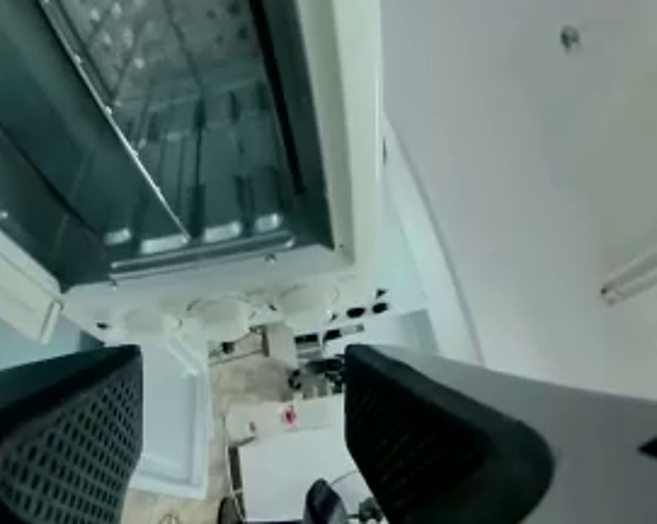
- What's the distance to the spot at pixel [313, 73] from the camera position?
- 0.127 m
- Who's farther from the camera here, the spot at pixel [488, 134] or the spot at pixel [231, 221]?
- the spot at pixel [488, 134]
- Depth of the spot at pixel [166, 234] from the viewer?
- 0.262 m
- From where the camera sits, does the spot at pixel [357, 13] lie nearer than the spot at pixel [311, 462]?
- yes
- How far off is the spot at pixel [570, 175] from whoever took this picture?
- 3.398 m
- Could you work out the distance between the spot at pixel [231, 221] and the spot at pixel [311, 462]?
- 3.141 m
